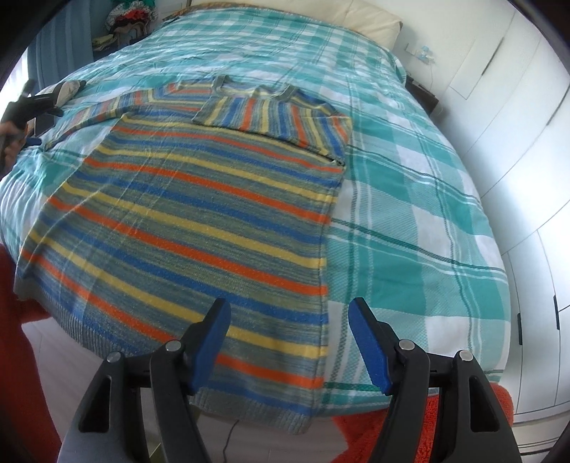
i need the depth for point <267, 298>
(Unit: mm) 183
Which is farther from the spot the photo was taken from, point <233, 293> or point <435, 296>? point <435, 296>
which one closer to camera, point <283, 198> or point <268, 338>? point <268, 338>
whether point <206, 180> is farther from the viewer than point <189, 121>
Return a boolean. False
